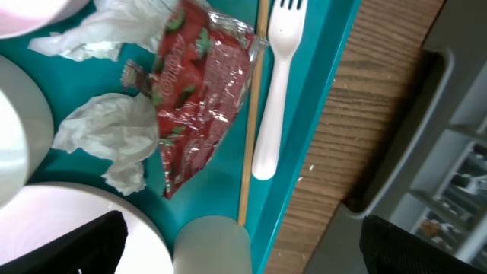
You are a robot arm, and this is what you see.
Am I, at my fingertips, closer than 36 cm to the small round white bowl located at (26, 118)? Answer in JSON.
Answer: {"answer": true}
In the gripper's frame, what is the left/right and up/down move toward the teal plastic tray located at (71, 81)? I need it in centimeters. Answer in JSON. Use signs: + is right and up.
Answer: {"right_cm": -13, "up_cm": 3}
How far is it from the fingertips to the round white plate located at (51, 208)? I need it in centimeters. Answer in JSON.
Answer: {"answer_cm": 20}
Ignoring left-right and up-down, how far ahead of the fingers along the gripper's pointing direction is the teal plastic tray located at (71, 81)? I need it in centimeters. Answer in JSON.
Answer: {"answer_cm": 11}
